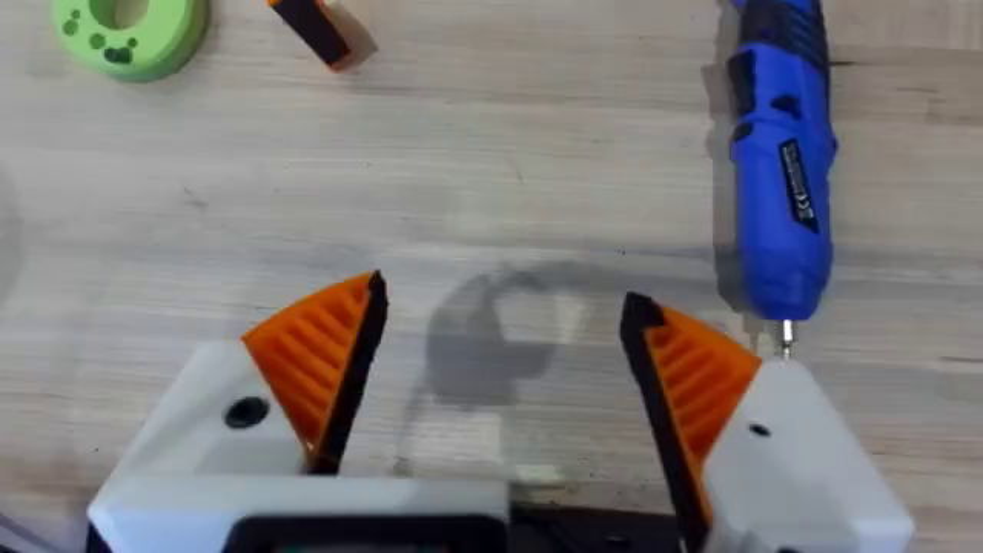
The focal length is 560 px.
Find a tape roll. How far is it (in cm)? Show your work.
Pixel: (139, 52)
Edges: (62, 40), (200, 40)
Apparent span = 200 - 62 = 138 px
Real span ~ 7.9 cm
Depth = focal length * real span / apparent span = 560 * 7.9 / 138 = 32.1 cm
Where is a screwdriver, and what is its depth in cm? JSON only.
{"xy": [784, 140], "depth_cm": 29.6}
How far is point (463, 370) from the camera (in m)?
0.34
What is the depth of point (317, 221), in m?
0.35
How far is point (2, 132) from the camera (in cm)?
36.0
